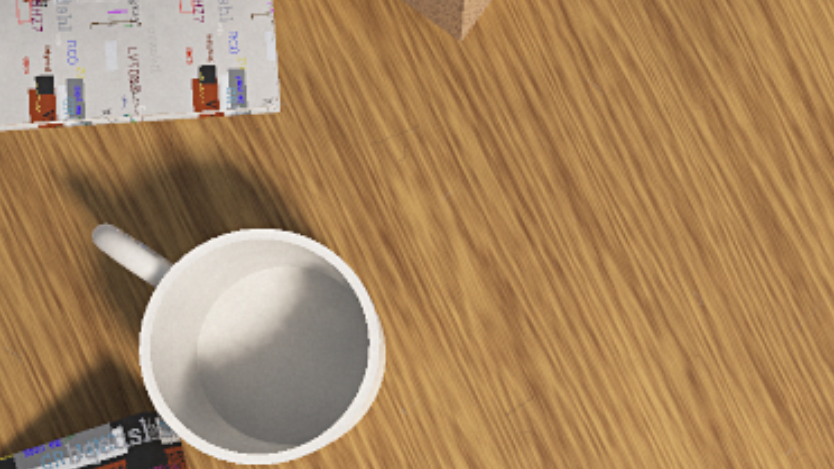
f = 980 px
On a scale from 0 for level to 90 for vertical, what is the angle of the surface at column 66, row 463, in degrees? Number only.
29

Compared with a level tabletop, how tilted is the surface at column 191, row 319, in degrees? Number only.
88

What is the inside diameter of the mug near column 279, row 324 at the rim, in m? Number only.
0.080

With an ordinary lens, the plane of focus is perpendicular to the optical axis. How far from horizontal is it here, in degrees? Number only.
10

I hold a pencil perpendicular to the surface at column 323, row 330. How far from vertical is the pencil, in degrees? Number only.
0

